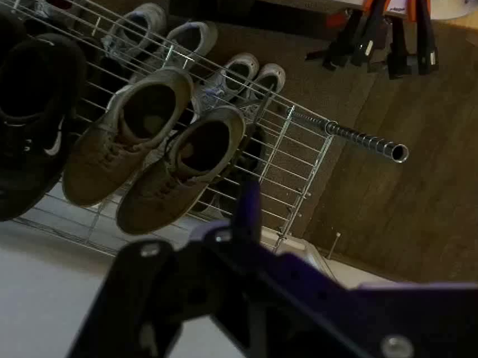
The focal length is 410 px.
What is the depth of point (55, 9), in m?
1.053
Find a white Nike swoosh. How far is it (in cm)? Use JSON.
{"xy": [52, 151], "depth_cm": 65.9}
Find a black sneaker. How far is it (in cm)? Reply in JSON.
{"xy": [40, 81], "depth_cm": 61.1}
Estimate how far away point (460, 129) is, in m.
1.685
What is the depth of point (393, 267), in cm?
177.7
